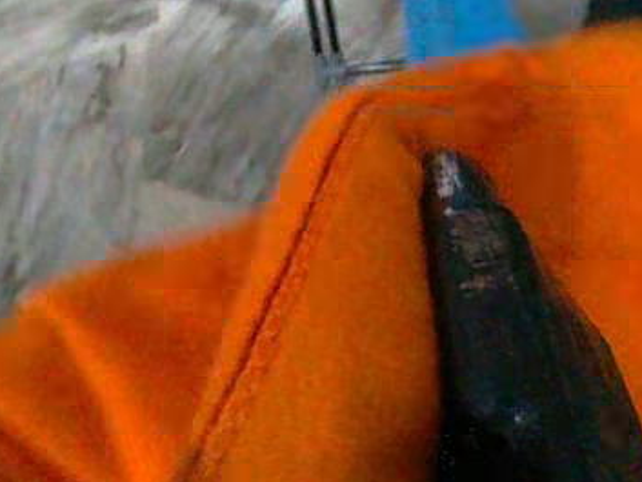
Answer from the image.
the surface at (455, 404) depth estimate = 6.2 cm
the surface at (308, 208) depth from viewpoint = 7.3 cm
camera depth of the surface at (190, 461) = 6.4 cm
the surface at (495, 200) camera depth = 7.5 cm
